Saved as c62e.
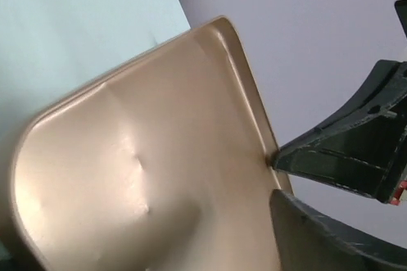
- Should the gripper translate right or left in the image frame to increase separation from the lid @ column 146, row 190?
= right
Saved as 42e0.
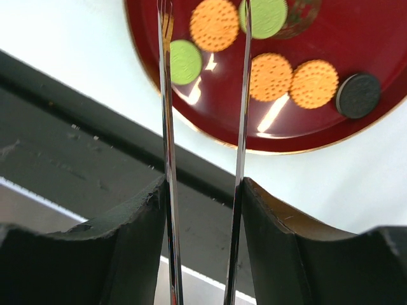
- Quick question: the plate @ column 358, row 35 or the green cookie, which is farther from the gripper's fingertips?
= plate
